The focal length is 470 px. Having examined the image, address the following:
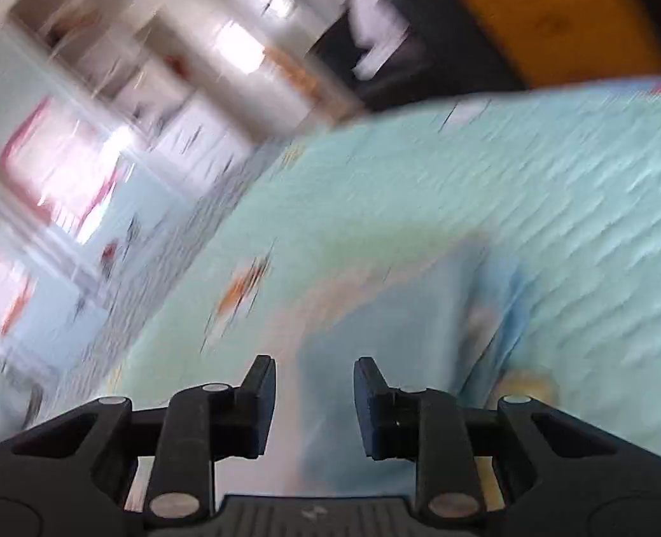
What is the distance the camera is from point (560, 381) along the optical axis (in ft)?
0.519

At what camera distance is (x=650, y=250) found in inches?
6.27

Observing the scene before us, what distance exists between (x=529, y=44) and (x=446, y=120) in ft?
2.727

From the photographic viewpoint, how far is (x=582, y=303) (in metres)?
0.173

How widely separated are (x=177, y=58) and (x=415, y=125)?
435.4 cm

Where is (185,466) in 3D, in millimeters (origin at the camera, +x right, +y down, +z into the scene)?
(-22, 30, 66)

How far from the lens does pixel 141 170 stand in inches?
91.90

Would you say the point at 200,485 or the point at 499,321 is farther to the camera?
the point at 499,321

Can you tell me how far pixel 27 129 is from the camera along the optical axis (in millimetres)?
2066

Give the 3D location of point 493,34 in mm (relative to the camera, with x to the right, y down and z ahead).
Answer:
(427, -605, 1076)

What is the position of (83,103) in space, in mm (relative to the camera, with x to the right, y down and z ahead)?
(-1296, -864, 2150)

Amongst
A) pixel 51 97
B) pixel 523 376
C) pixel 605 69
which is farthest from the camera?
pixel 51 97

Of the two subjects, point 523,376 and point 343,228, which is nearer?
point 523,376

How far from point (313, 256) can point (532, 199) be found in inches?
8.77

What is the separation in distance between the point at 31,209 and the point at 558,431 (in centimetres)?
267.2

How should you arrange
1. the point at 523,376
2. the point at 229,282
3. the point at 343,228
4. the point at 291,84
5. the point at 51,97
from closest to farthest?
the point at 523,376 < the point at 343,228 < the point at 229,282 < the point at 51,97 < the point at 291,84

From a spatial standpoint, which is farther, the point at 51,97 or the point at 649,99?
the point at 51,97

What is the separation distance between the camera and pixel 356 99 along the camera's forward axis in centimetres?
162.9

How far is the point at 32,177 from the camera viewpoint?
2.130 meters

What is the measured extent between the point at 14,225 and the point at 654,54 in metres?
2.772

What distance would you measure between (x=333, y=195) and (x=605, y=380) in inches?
14.98

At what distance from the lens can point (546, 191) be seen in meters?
0.232

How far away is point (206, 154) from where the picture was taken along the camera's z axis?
2427mm
